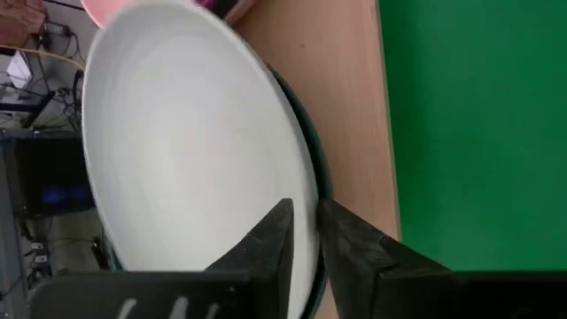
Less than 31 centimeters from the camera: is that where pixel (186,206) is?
Yes
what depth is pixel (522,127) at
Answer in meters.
0.237 meters
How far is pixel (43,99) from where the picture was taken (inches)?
87.5 inches
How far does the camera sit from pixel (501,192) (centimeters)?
24.9 centimeters
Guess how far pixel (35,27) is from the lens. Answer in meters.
2.248 meters
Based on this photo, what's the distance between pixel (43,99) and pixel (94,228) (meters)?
1.112 meters
